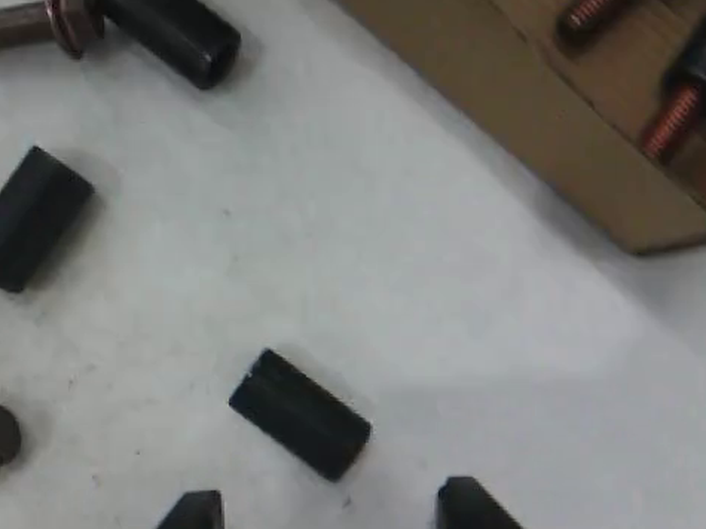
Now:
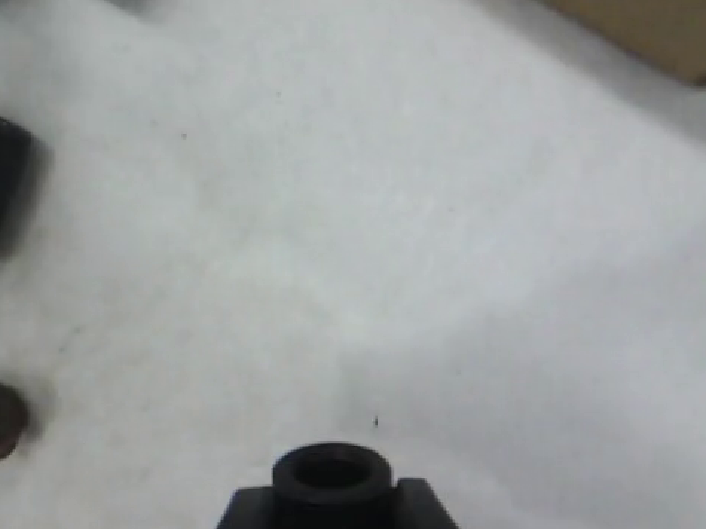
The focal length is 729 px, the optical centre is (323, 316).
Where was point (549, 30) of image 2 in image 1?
[533, 189]
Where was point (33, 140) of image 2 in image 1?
[93, 192]
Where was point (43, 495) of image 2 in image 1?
[14, 524]
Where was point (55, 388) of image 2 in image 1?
[54, 419]
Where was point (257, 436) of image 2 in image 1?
[239, 489]
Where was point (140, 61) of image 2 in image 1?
[204, 147]
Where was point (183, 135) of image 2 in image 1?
[227, 214]
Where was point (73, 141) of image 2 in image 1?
[128, 201]
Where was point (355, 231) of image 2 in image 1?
[359, 318]
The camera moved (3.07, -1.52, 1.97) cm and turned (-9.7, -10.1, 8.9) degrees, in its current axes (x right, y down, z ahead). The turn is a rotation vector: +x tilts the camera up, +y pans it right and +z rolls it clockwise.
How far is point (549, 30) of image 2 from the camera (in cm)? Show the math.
Same point in image 1: (533, 189)
Lens distortion: small
With the camera's turn undone = (533, 189) rotated by (9.7, 10.1, -8.9) degrees = (660, -4)
Parallax in x = 660 - 549 = 111 px
Pixels from centre = 660 - 323 = 337 px
Depth = (focal length × move right - pixels from centre × move ahead) / parallax = (729 × 3.07 - 337 × 1.97) / 111 = (2238.03 - 663.89) / 111 = 1574.14 / 111 = 14.2 cm
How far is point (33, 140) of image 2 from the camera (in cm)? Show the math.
Same point in image 1: (93, 192)
Lens distortion: small
With the camera's turn undone = (93, 192) rotated by (9.7, 10.1, -8.9) degrees = (196, 96)
Parallax in x = 196 - 33 = 163 px
Pixels from centre = 196 - 323 = -127 px
Depth = (focal length × move right - pixels from centre × move ahead) / parallax = (729 × 3.07 - (-127) × 1.97) / 163 = (2238.03 - (-250.19)) / 163 = 2488.22 / 163 = 15.3 cm
